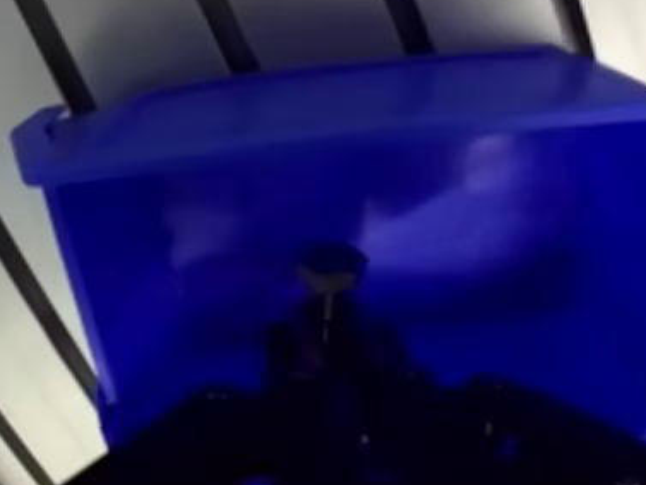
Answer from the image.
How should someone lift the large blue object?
Hold it by the rim on opposite sides and keep it level so nothing inside slides out.
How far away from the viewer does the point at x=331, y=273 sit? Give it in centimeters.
16.7 centimetres
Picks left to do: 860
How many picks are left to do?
There are 860 picks left to do.
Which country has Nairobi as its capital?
Nairobi is the capital of Kenya.
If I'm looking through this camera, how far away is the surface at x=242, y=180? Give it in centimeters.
19.8 centimetres
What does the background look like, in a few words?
Pale with dark stripes
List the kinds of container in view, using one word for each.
Bin
